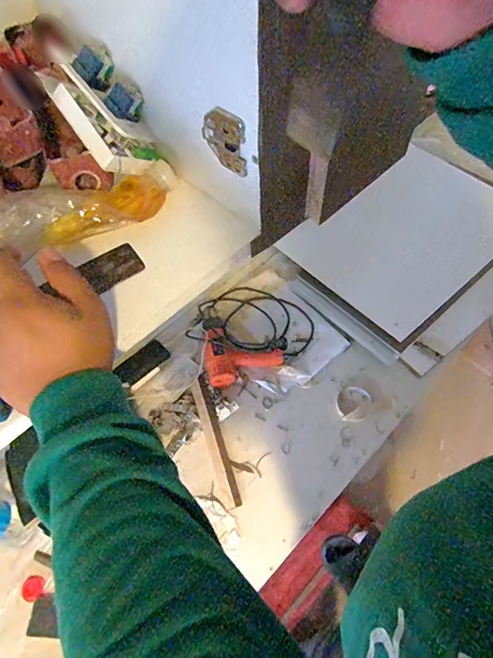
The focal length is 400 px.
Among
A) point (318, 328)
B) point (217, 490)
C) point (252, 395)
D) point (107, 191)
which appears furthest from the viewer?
point (318, 328)

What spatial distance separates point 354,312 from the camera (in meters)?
1.028

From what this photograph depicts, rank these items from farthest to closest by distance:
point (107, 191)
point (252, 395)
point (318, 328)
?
point (318, 328), point (252, 395), point (107, 191)

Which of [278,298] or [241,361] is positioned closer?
[241,361]

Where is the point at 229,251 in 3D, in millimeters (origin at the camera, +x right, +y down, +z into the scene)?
(-17, -77, 397)

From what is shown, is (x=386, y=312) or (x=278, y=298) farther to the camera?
(x=278, y=298)

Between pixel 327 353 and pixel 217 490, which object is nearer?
pixel 217 490

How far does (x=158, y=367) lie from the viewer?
38.33 inches

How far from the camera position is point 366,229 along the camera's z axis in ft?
3.104

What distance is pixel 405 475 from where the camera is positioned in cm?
168.8

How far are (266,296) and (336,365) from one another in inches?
10.45

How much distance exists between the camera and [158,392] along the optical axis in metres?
0.956

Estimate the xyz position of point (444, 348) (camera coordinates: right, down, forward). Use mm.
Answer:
(851, 82, 1705)

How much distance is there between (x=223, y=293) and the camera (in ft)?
3.605

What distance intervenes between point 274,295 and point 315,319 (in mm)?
132

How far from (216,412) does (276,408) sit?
14.3 centimetres

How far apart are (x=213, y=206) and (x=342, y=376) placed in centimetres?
66.3

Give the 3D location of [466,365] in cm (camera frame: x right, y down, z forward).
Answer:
(111.4, 18.3, 200.8)

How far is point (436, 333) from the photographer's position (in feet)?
5.672

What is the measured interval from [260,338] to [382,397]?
1.094 ft

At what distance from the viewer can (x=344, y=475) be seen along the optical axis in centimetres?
87.5

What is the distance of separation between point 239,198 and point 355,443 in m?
0.673

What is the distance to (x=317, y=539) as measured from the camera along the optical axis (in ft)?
4.954
